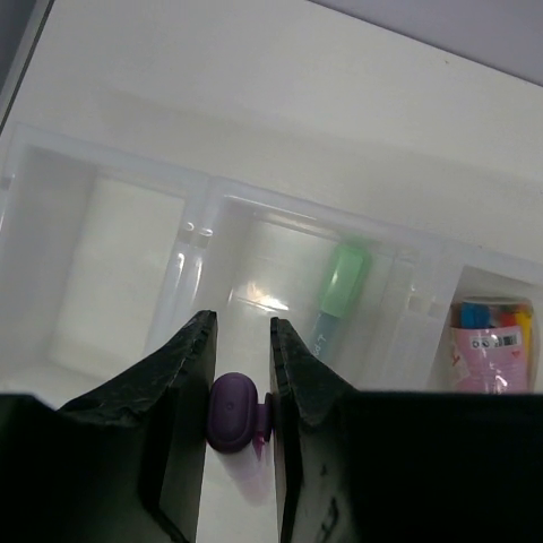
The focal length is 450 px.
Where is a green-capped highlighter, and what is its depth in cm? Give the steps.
Position in the image: (348, 265)
Edge pixels: (320, 296), (352, 308)
Span in pixels = sqrt((352 - 320)^2 + (308 - 296)^2) = 34 px
True span ≈ 2.2 cm
Depth = focal length * true span / span in pixels = 450 * 2.2 / 34 = 29.1 cm
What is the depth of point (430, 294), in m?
0.214
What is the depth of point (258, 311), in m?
0.303
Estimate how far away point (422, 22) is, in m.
0.277
